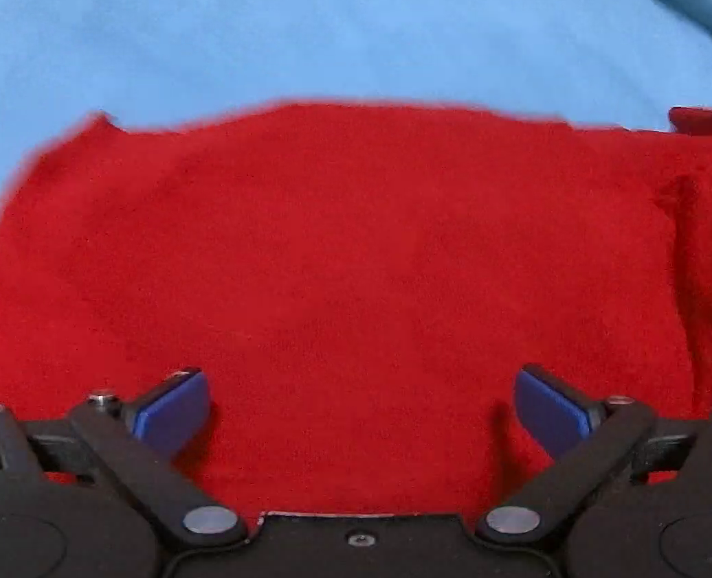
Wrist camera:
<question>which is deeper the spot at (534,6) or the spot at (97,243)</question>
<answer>When the spot at (534,6) and the spot at (97,243) are compared by camera distance, the farther is the spot at (534,6).</answer>
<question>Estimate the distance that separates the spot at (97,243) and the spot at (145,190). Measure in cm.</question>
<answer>distance from the spot at (97,243) to the spot at (145,190) is roughly 3.6 centimeters</answer>
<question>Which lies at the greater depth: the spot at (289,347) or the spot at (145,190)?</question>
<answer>Ranking the spot at (289,347) and the spot at (145,190) by depth, the farther comes out as the spot at (145,190).</answer>
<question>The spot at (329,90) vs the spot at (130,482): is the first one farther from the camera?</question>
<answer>Yes.</answer>
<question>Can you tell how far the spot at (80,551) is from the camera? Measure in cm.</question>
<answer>In this image, the depth of the spot at (80,551) is roughly 5.1 centimeters.</answer>
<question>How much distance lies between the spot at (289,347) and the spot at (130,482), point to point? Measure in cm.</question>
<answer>A string stretched from the spot at (289,347) to the spot at (130,482) would measure 11.1 centimeters.</answer>
